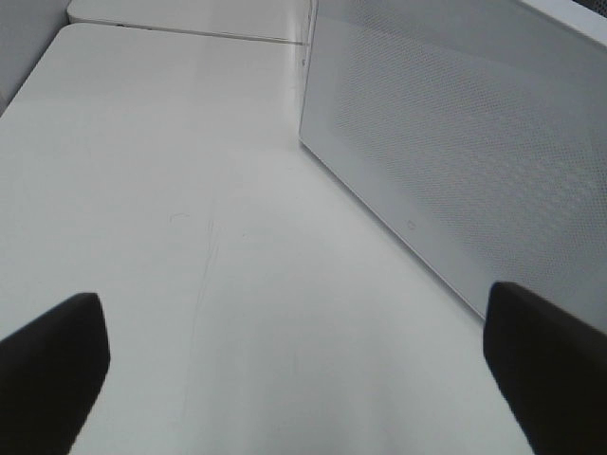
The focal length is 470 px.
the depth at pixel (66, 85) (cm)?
58.3
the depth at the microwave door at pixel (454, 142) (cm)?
36.5
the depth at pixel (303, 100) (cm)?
50.9
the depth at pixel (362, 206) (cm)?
50.0
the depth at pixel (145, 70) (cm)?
62.2
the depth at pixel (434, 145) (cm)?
38.2
